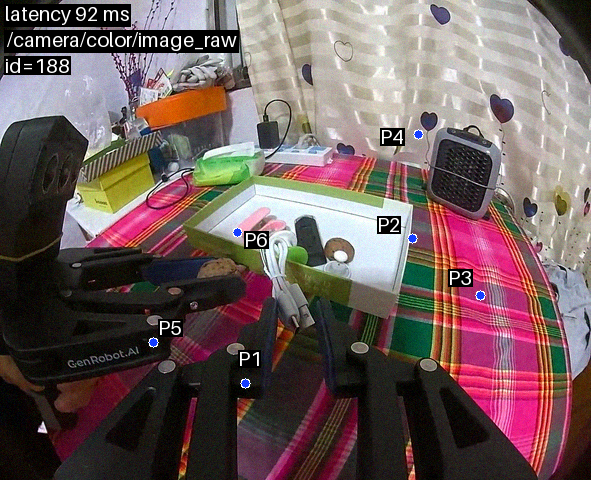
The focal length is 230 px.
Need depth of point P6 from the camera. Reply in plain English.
Close to 10.3 in.
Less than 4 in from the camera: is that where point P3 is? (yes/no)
No
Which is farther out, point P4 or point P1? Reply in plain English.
Point P4 is the more distant one.
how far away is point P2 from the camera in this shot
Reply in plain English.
Its depth is about 10.2 in.
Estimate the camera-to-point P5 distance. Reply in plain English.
It's roughly 2.8 in from the lens.
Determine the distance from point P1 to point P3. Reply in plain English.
It's about 9.5 in.
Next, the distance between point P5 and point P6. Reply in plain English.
Roughly 7.9 in in a straight line.
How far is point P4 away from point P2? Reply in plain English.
About 11.9 in apart.
